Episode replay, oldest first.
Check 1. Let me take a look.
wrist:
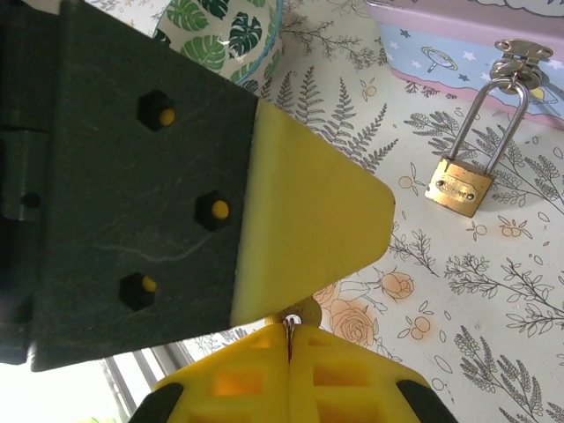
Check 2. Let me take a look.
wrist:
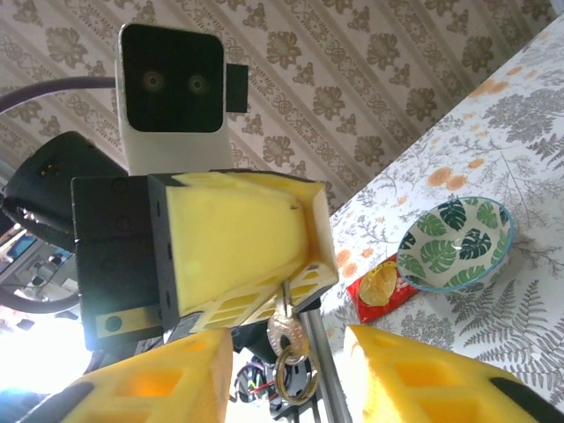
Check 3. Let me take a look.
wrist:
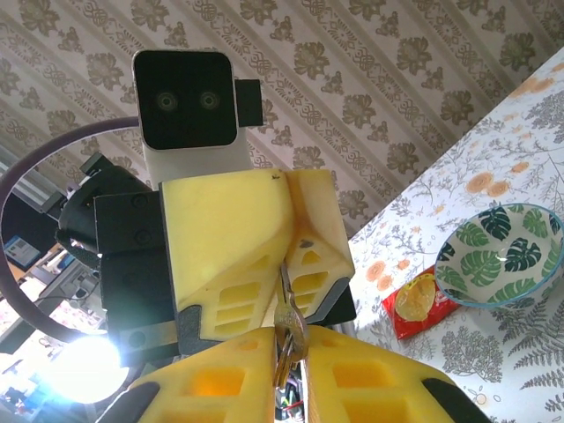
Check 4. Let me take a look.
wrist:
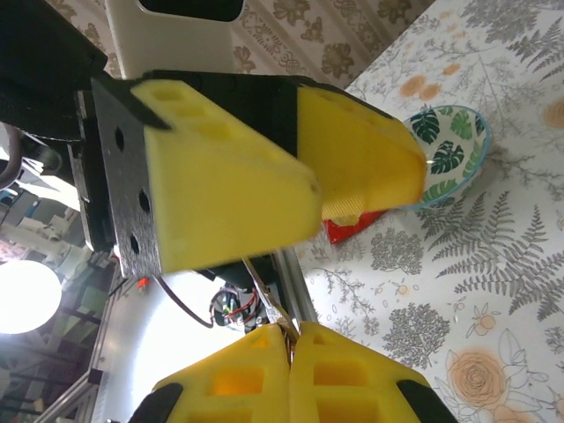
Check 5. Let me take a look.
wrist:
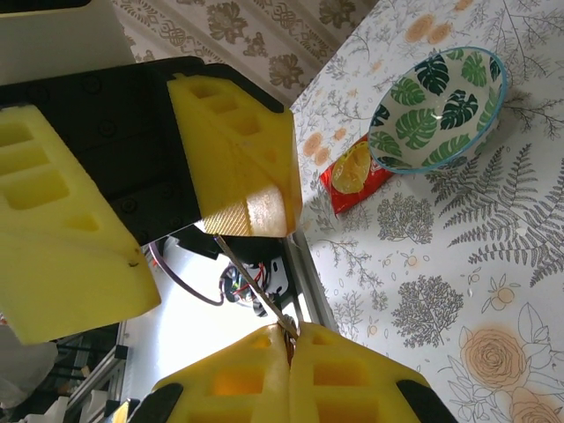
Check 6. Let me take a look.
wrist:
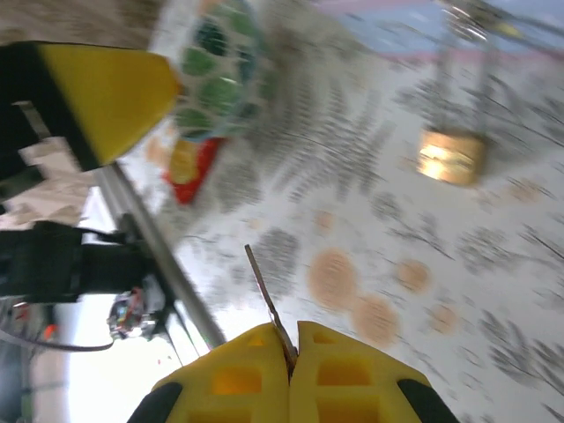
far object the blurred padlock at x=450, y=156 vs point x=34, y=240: Point x=34, y=240
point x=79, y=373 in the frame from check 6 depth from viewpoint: 57.1 cm
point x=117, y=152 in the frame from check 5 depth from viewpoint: 12.7 cm
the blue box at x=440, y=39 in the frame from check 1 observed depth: 17.5 cm
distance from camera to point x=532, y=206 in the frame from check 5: 25.2 cm
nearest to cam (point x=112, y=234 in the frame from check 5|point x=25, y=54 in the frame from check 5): Point x=112, y=234 in the frame from check 5
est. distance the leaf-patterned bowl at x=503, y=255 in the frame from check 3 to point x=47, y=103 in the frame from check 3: 79.5 cm
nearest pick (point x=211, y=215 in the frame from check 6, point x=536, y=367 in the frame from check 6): Point x=536, y=367 in the frame from check 6
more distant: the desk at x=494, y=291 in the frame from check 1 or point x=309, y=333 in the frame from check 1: The desk at x=494, y=291 in the frame from check 1
